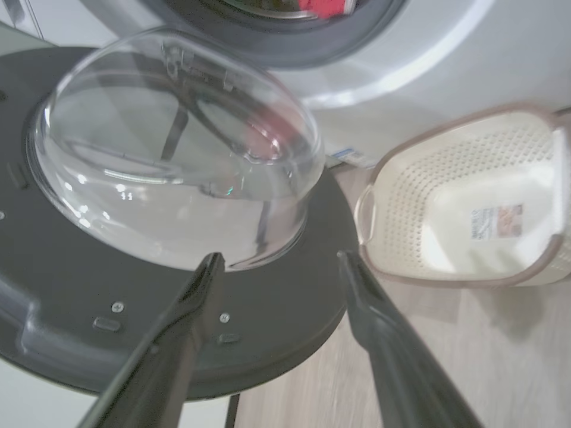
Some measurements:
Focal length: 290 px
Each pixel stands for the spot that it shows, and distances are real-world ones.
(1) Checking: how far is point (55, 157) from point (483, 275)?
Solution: About 0.612 m.
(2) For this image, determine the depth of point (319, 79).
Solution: About 0.502 m.
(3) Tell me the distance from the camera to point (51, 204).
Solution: About 0.229 m.
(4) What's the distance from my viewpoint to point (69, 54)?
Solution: About 0.337 m.
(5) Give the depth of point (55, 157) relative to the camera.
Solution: About 0.239 m.
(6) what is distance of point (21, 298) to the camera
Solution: About 0.180 m.
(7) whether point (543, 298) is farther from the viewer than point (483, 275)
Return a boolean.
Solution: False
